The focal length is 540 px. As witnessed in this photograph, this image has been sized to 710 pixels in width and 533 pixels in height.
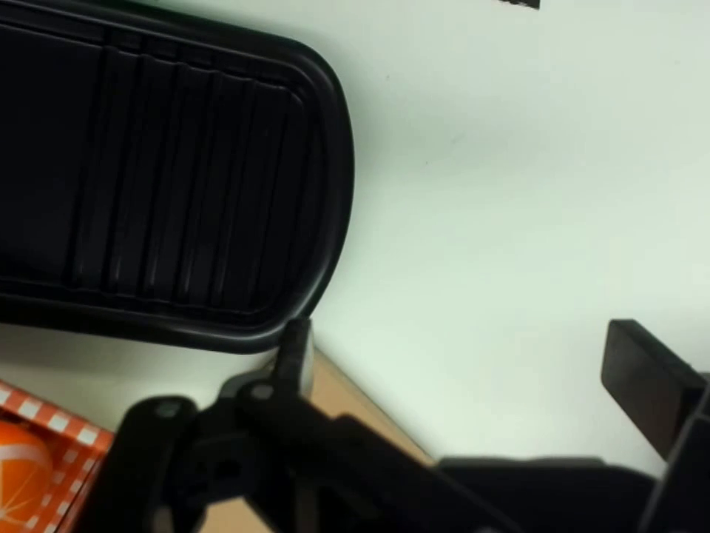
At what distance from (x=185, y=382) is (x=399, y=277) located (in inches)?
4.98

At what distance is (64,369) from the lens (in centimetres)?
27.1

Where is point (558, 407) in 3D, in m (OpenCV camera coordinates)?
(0.120, 0.083, 0.322)

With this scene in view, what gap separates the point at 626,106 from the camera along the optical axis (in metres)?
0.320

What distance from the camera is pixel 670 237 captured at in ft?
1.081

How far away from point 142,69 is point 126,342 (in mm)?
138

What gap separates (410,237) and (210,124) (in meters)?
0.121

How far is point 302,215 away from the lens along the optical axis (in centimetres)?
28.7

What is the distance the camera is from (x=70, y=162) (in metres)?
0.268

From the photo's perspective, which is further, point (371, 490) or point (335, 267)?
point (335, 267)

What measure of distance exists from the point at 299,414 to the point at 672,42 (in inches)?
13.25

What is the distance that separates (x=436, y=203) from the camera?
303mm

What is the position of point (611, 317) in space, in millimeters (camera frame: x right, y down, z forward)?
(153, 31, 325)

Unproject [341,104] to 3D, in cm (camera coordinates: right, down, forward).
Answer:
(-0.7, -8.0, 26.7)

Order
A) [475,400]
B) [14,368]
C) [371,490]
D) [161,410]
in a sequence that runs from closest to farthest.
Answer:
[371,490]
[161,410]
[14,368]
[475,400]

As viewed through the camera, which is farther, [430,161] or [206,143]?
[430,161]

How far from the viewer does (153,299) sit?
277mm

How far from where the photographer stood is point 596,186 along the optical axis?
31.9 centimetres

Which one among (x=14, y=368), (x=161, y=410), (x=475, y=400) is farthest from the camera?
(x=475, y=400)

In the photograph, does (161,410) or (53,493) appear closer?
(161,410)

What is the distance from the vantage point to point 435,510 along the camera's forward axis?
74 mm

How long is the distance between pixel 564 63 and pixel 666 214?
110 mm

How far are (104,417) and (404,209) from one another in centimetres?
19.0
